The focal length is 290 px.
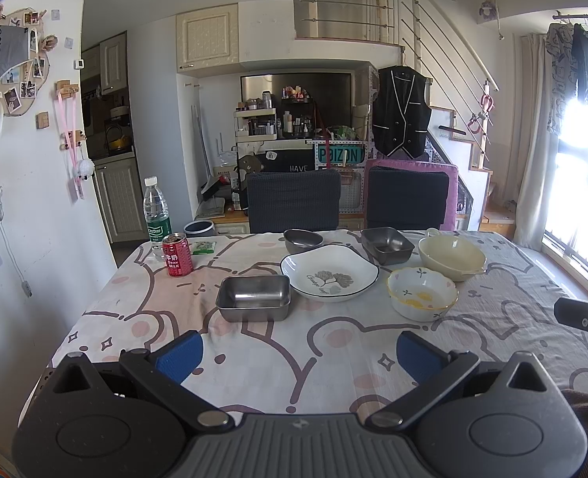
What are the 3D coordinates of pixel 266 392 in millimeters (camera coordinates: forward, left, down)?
(379, 41, 219)

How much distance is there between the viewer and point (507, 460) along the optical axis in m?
0.033

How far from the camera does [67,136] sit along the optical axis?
88.0 cm

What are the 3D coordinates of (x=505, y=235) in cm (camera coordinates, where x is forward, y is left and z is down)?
(243.7, -214.9, -8.2)

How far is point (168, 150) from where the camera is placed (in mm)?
2118

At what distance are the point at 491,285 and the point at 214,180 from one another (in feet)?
7.958

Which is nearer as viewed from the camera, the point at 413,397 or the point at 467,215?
the point at 413,397

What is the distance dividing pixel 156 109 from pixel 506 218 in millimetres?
3359

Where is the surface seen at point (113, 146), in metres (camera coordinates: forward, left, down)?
(2.118, 1.557, -0.840)

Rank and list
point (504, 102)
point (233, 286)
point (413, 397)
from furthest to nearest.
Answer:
1. point (504, 102)
2. point (233, 286)
3. point (413, 397)

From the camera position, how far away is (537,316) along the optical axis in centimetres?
46.3

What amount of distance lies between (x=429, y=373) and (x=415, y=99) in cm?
228.2

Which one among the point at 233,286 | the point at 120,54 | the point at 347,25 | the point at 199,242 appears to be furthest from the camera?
the point at 347,25

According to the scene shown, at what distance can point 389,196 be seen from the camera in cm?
126.0

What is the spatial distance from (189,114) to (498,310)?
2468 millimetres

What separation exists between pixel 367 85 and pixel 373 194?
1233 mm

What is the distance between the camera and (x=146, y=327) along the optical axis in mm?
504

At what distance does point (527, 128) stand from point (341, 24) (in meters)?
2.139

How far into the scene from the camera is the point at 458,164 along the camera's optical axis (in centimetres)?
217.2

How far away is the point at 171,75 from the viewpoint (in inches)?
72.77

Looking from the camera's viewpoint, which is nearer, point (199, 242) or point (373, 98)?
point (199, 242)

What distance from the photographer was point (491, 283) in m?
0.593

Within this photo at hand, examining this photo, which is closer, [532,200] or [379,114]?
[379,114]
